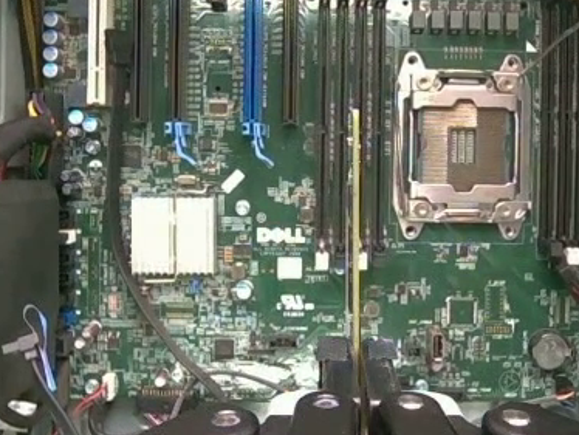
[request] So how far away from us is the point at 271,34 in this picture? No need to be exact.
[reply] In camera coordinates, the point at 271,34 has a depth of 33 cm.
[request] How far is the point at 489,141 located from the motherboard @ 299,302? No need to be exact.
[reply] Going straight from the point at 489,141 to the motherboard @ 299,302 covers 14 cm.
[request] What's the depth to the motherboard @ 299,302? No need to be exact.
[reply] The depth of the motherboard @ 299,302 is 34 cm.
[request] please estimate depth for the point at 144,327
No need to be exact.
[reply] From the lens, the point at 144,327 is about 35 cm away.
